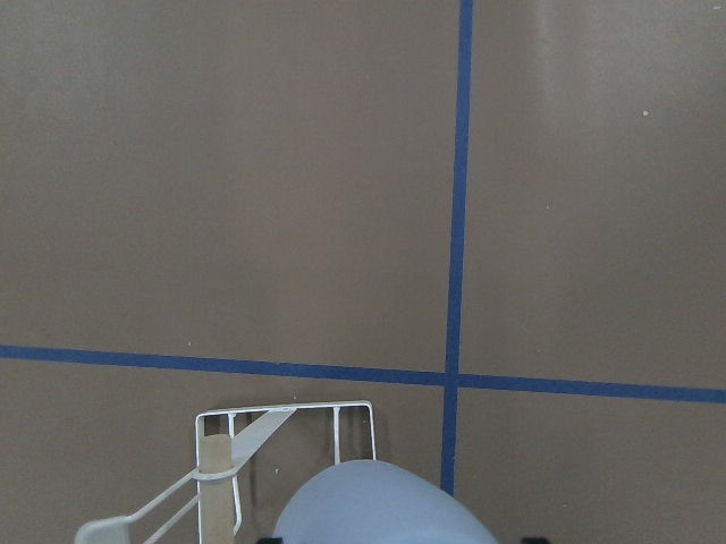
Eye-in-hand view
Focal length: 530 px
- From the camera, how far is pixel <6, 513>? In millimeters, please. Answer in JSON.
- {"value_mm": 408}
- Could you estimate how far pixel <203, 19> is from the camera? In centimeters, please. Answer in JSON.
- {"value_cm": 43.8}
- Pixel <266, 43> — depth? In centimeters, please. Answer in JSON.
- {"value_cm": 43.2}
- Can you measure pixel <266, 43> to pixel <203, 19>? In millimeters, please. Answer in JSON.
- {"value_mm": 58}
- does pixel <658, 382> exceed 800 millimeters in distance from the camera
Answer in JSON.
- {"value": false}
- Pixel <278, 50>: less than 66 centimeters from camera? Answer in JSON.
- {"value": true}
